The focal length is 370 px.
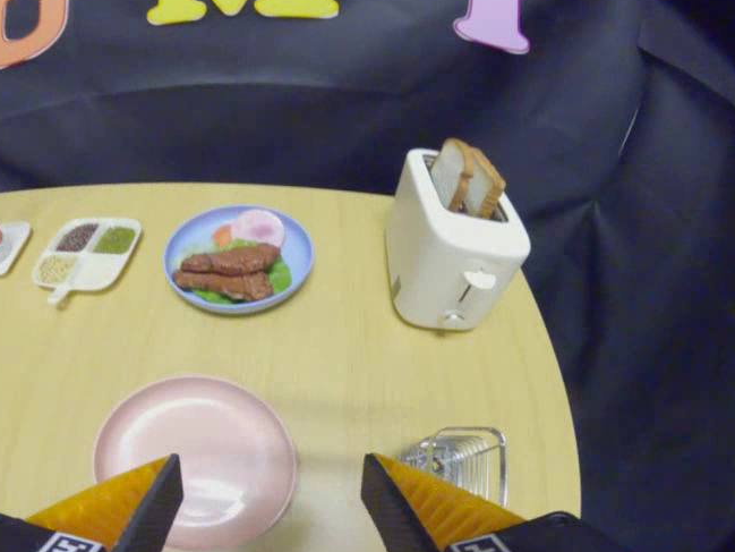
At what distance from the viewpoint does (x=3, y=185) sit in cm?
52.4

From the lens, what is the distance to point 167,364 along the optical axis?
350mm

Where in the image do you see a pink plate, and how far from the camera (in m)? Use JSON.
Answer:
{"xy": [195, 449], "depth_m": 0.288}

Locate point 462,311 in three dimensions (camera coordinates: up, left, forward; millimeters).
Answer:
(-46, -117, 434)

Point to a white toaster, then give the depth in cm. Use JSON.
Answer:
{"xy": [452, 249], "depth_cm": 36.4}

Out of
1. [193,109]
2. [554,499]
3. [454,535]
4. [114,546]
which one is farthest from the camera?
[193,109]

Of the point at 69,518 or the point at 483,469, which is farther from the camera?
the point at 483,469

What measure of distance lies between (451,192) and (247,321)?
0.30 m

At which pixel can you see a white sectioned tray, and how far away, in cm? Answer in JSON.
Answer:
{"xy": [90, 253], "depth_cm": 41.3}

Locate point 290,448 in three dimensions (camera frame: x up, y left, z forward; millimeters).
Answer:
(-181, 64, 296)

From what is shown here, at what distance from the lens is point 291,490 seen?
0.27m

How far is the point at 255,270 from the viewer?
1.426 feet

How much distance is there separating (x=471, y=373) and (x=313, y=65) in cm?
60.9

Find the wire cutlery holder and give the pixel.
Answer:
(461,457)

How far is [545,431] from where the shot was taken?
39.7 centimetres

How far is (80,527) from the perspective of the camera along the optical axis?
5.1 cm

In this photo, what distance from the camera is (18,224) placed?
1.363ft

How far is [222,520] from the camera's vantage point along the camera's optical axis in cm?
24.2

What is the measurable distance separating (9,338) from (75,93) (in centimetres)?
53.8

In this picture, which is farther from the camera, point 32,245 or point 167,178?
point 167,178

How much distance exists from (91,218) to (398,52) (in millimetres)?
635
